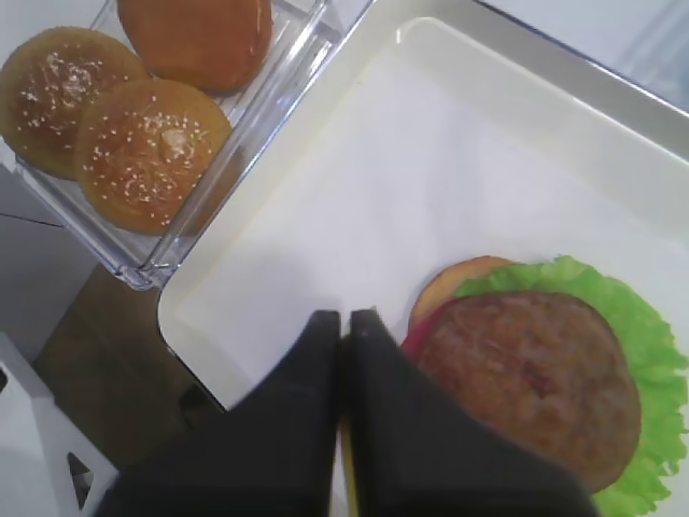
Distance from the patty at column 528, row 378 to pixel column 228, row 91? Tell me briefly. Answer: Roughly 24.0 centimeters.
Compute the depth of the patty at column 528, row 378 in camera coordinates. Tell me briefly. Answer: That's 21.4 centimeters.
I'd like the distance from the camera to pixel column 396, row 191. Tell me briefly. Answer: Maybe 29.3 centimeters.
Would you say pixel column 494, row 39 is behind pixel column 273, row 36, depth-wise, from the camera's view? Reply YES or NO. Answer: NO
